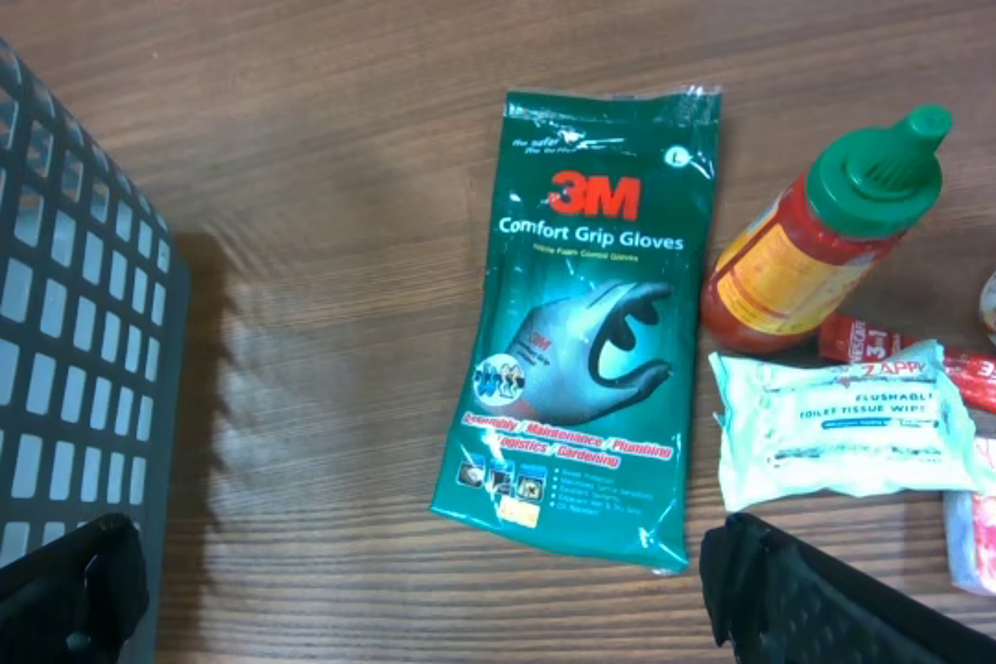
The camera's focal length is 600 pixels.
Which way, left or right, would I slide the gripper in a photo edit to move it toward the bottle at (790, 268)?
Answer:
right
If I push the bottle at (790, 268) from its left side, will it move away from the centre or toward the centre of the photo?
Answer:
away from the centre
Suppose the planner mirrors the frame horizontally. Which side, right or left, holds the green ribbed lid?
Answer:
left
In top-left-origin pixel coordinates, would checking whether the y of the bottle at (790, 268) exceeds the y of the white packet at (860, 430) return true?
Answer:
no
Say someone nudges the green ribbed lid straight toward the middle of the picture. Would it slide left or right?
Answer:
left
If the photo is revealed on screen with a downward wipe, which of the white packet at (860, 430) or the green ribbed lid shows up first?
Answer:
the green ribbed lid
